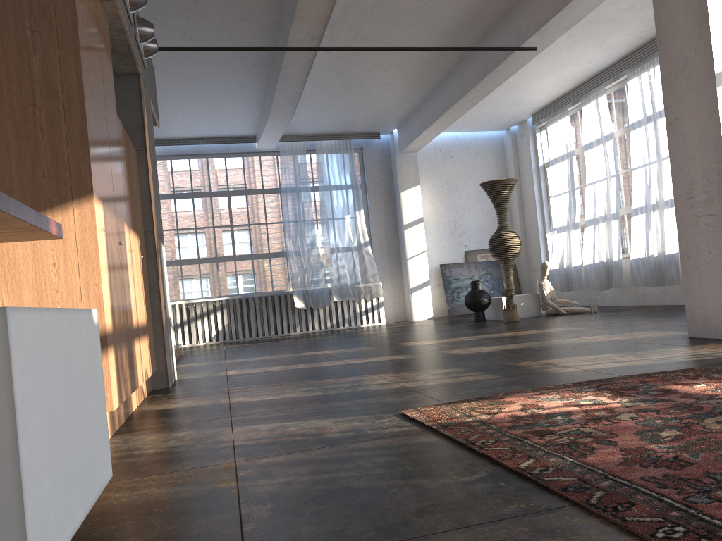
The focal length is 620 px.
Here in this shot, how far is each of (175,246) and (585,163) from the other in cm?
787

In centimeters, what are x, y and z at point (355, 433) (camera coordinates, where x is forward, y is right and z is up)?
(281, -15, -67)

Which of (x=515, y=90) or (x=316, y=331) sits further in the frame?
(x=316, y=331)

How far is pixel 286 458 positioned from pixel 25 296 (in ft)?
5.34

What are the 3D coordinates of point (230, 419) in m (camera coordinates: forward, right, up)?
(3.49, -0.88, -0.76)

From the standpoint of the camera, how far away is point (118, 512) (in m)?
2.00

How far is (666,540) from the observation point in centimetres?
137

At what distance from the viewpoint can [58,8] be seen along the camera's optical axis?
3166 mm

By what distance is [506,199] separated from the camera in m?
10.4

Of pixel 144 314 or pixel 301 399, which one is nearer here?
pixel 301 399

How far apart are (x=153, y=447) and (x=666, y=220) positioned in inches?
329

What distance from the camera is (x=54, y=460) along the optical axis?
140cm

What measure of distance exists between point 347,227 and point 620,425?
34.6 ft

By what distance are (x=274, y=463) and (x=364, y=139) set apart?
11.1 metres

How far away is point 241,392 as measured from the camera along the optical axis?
456 cm

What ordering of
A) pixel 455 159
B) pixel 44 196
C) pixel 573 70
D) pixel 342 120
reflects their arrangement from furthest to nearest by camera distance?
pixel 455 159 > pixel 342 120 > pixel 573 70 > pixel 44 196

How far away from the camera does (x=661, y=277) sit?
938cm

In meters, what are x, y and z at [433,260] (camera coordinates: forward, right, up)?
(13.48, 1.00, 0.50)

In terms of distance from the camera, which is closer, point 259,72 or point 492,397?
point 492,397

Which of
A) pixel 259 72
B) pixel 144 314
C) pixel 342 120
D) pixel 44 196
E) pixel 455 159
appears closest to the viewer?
pixel 44 196

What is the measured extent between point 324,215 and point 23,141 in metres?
9.60

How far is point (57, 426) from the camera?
4.76 ft

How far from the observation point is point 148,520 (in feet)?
6.19
